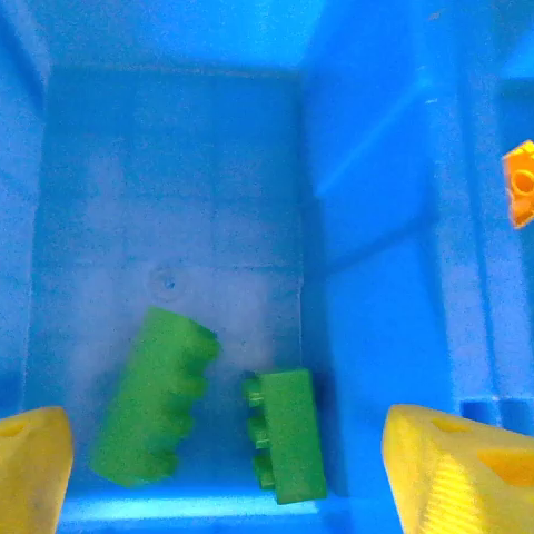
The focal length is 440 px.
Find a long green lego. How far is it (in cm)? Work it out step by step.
Position in the image: (148, 419)
Endpoints: (123, 485), (189, 319)
Span in the image = sqrt((189 - 123)^2 + (485 - 319)^2) = 179 px
Actual span ≈ 6.6 cm
Depth = focal length * actual span / span in the image = 440 * 6.6 / 179 = 16.2 cm
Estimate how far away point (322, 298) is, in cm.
18.2
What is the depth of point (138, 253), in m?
0.203
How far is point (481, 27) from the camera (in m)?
0.115
